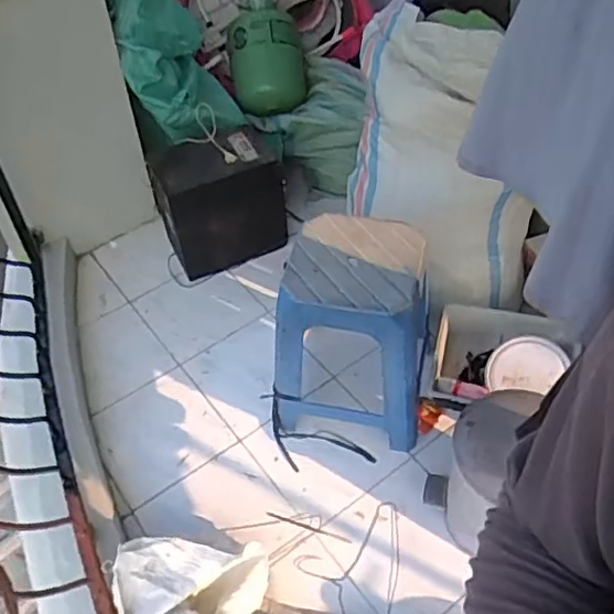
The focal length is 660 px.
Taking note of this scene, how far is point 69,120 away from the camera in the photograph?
1.747 m

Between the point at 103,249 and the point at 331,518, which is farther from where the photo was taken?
the point at 103,249

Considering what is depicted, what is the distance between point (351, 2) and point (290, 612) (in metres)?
1.949

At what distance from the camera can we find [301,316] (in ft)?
4.446

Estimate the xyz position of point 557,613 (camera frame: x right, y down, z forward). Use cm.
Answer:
(13.1, 16.0, 34.3)

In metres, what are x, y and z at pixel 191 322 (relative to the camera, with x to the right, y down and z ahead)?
(-0.326, 0.044, 1.847)

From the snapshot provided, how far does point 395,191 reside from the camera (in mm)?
1625

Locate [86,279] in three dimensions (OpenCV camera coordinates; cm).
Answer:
(-67.1, -8.4, 199.6)

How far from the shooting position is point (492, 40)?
138.1 centimetres

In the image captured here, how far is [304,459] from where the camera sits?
1.573 meters

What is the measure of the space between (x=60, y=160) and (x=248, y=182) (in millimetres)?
515

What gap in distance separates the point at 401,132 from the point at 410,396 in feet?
2.046

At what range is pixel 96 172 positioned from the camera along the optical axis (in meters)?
1.880

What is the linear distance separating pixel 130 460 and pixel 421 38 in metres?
1.188

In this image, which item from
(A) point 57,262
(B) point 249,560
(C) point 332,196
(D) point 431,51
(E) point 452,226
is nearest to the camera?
(B) point 249,560

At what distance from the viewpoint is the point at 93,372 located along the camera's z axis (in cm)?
174.9

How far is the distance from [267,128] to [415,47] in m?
0.669

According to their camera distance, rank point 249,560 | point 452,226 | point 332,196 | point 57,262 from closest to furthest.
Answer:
point 249,560, point 452,226, point 57,262, point 332,196

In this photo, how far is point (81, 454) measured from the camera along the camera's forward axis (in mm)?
1511

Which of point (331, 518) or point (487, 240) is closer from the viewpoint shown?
point (331, 518)

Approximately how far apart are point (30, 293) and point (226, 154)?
652mm

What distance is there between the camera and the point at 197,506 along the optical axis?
1.512 m

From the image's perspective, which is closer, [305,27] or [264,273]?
[264,273]
